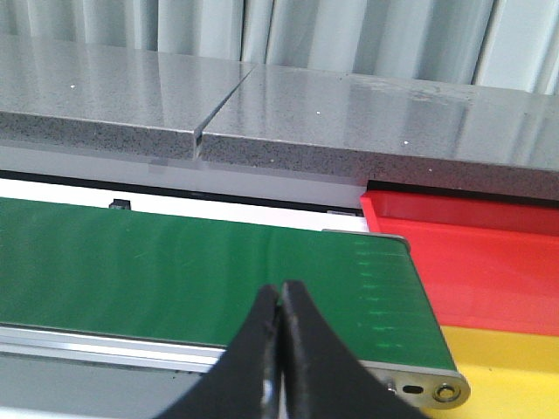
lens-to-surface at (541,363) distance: 34.0 cm
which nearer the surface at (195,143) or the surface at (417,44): the surface at (195,143)
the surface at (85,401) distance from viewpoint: 27.5 cm
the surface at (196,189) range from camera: 57.7 cm
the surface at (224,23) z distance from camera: 106.1 cm
